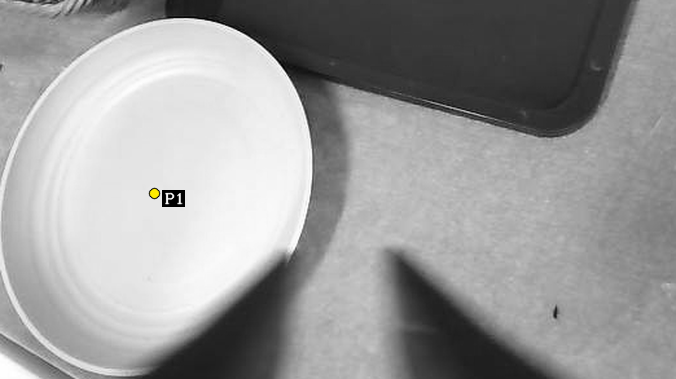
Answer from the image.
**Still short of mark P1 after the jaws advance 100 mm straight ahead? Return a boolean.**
true

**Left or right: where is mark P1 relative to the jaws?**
left

